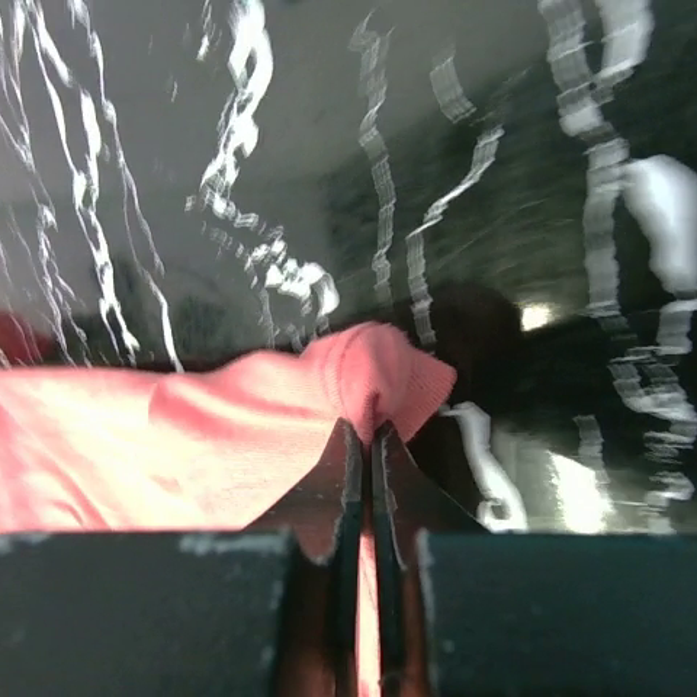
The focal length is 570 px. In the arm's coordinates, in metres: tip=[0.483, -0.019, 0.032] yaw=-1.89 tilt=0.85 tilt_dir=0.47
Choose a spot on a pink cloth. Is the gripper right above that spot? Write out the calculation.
Pink cloth: at (76, 449)
Where the gripper would land: (415, 403)
Offset right in the picture ≈ -0.233 m
Offset up in the picture ≈ -0.086 m
Picture right, in the arm's axes = (cos(yaw), sin(yaw)) = (cos(-1.89), sin(-1.89)) = (-0.314, -0.949)
Picture up, in the arm's axes = (-sin(yaw), cos(yaw)) = (0.949, -0.314)
Move = offset right * picture right + offset up * picture up = -0.233 * (-0.314, -0.949) + (-0.086) * (0.949, -0.314) = (-0.008, 0.248) m
Target = tip + move = (0.483, -0.019) + (-0.008, 0.248) = (0.475, 0.229) m
Length of the move = sqrt((-0.008)^2 + 0.248^2) = 0.248 m
Lined up (within 0.02 m)? 0.248 >= 0.02, so no
